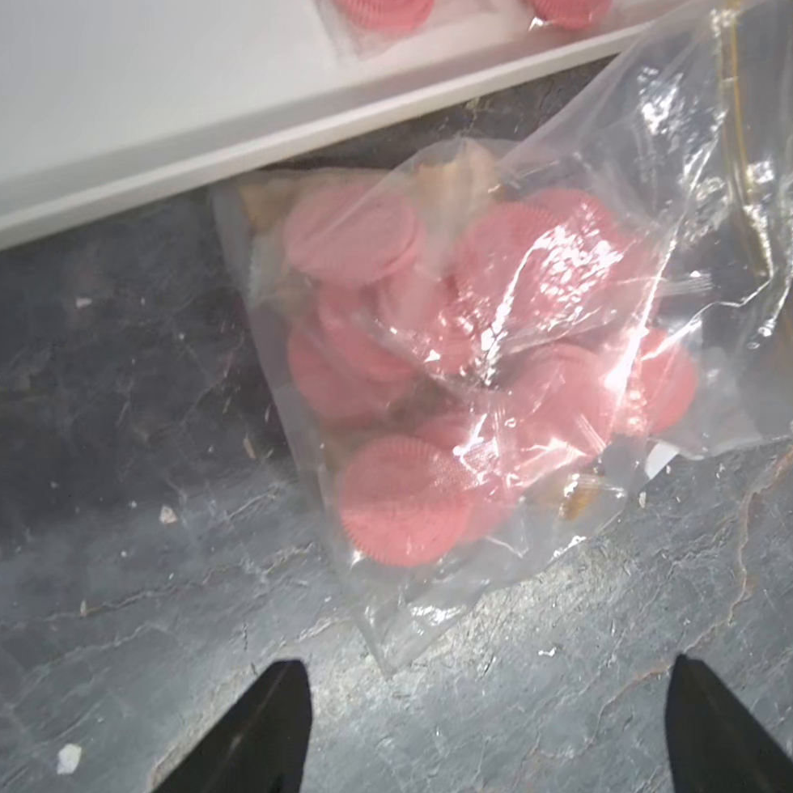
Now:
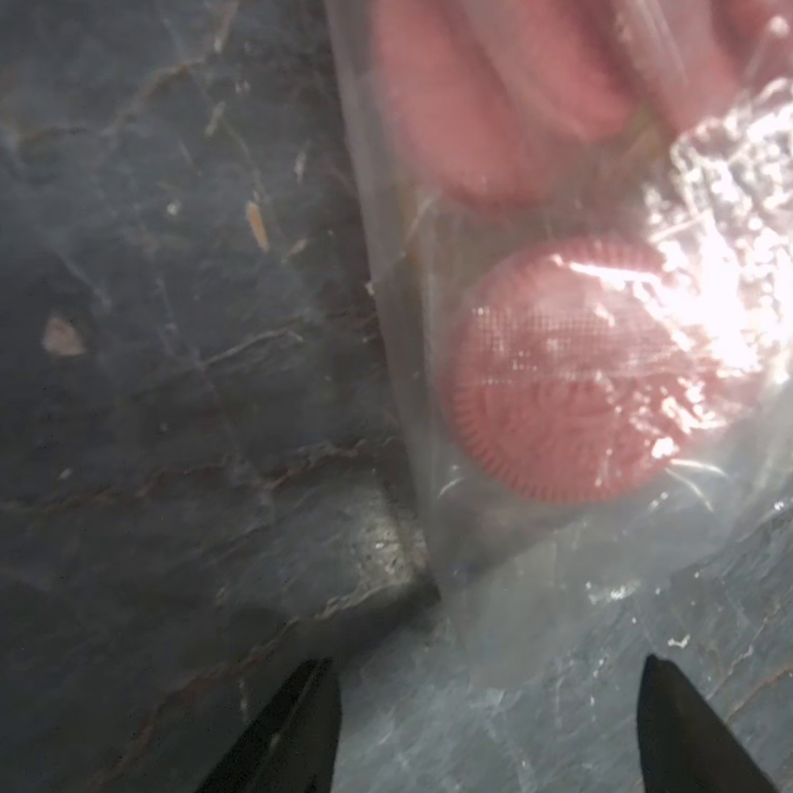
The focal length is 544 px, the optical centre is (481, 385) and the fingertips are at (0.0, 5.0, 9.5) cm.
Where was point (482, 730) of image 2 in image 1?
[405, 709]
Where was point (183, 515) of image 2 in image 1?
[223, 591]
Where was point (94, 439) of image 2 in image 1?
[182, 559]
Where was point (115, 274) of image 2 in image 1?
[188, 483]
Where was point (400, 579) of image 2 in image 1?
[343, 617]
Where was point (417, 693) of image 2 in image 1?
[359, 684]
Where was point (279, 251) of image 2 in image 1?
[260, 458]
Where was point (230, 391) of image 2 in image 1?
[241, 527]
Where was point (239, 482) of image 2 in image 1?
[250, 572]
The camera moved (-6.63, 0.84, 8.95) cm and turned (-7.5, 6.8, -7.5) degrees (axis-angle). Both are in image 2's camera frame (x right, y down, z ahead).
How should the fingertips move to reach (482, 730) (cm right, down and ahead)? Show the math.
Match in image 1: (405, 709)
Lens distortion: small
With the camera's turn undone = (405, 709) rotated by (7.5, -6.8, 7.5) degrees = (309, 610)
Disparity in x = 309 - 482 = -173 px
Pixels from centre = 309 - 481 = -172 px
Depth = (focal length * move right - pixels from centre * move ahead) / disparity = (544 * (-6.63) - (-172) * 8.95) / (-173) = (-3606.72 - (-1539.4)) / (-173) = -2067.32 / (-173) = 11.9 cm
Right of the camera ≈ 0.0 cm
Down from the camera ≈ 7.0 cm
From the fingertips = (right, down, depth) - fingertips = (0.0, 7.0, 11.9) - (0.0, 5.0, 9.5) = (0.0, 2.0, 2.4) cm
Between the fingers? no
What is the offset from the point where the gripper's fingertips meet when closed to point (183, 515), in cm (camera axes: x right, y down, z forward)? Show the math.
Match in image 1: (223, 591)
Lens distortion: small
With the camera's turn undone = (223, 591) rotated by (7.5, -6.8, 7.5) degrees = (129, 484)
Disparity in x = 129 - 183 = -54 px
Pixels from centre = 129 - 481 = -352 px
Depth = (focal length * move right - pixels from centre * move ahead) / disparity = (544 * (-6.63) - (-352) * 8.95) / (-54) = (-3606.72 - (-3150.4)) / (-54) = -456.32 / (-54) = 8.5 cm
Right of the camera = (x - centre x) * depth / focal length = (183 - 481) * 8.5 / 544 = -4.7 cm
Down from the camera = (y - centre y) * depth / focal length = (515 - 385) * 8.5 / 544 = 2.0 cm
From the fingertips = (right, down, depth) - fingertips = (-4.7, 2.0, 8.5) - (0.0, 5.0, 9.5) = (-4.7, -3.0, -1.0) cm
Between the fingers? no
